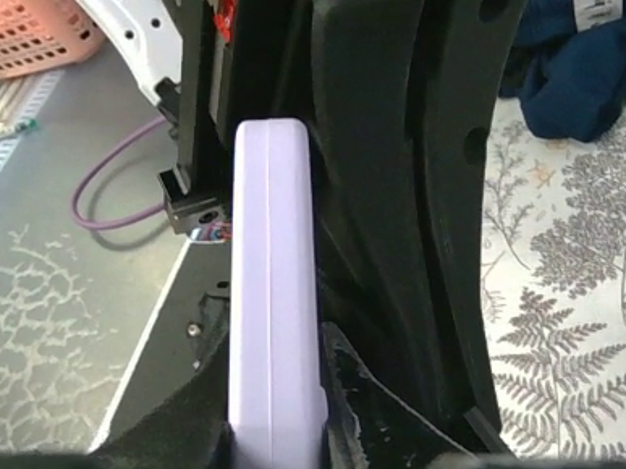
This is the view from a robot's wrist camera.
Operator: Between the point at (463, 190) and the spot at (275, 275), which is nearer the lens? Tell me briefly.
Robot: Pretty sure it's the spot at (275, 275).
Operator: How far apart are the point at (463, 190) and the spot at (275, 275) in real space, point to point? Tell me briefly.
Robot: About 7.7 centimetres, straight-line.
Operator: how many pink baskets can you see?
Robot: Just one
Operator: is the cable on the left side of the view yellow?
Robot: No, it's purple.
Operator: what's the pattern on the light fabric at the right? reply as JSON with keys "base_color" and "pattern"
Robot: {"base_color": "white", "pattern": "ferns and other plants"}
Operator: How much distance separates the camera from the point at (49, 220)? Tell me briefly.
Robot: Its depth is about 70.4 centimetres.
